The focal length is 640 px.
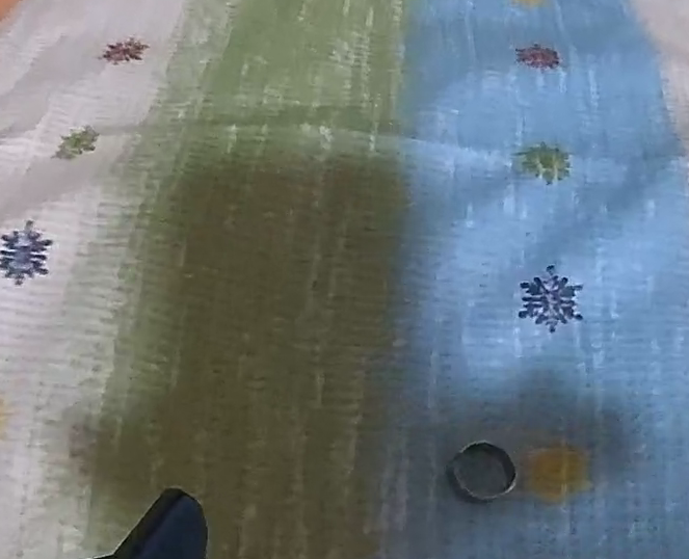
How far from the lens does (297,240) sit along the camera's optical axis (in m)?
0.217

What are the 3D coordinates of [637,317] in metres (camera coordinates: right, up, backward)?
(0.099, -0.012, -0.201)

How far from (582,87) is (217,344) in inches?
7.12

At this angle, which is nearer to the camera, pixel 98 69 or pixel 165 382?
pixel 165 382

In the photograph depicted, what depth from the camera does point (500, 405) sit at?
189mm

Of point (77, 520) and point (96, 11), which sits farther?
point (96, 11)

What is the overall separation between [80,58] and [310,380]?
191 mm

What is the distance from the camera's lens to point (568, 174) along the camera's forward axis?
0.750ft

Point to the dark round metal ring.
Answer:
[480,470]

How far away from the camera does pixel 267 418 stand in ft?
0.616

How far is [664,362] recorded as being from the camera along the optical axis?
19.3 cm

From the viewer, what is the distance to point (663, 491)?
0.173 metres

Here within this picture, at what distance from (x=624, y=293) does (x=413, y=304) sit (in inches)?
2.90

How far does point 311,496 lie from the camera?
17.7cm

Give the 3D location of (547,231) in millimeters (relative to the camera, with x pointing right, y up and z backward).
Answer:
(71, 18, -218)

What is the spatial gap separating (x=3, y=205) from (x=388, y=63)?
0.166 meters

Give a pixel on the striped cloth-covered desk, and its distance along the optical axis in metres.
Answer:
(296, 104), 0.247 metres

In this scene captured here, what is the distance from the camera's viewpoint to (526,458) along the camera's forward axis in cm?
18.1

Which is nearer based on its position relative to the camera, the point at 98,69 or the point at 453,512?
the point at 453,512
